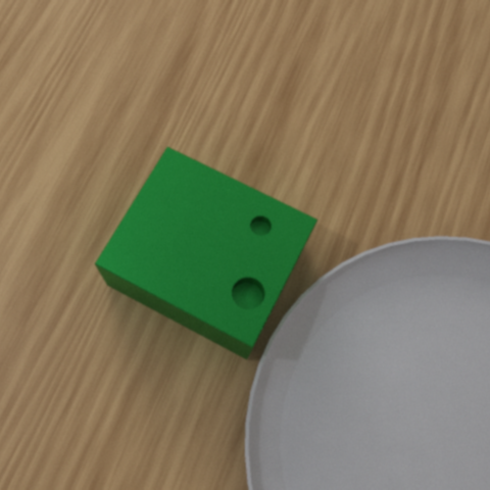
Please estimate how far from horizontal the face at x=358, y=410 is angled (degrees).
0
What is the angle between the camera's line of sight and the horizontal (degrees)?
71
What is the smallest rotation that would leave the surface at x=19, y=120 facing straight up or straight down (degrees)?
0
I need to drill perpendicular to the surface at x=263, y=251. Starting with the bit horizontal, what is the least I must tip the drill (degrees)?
90
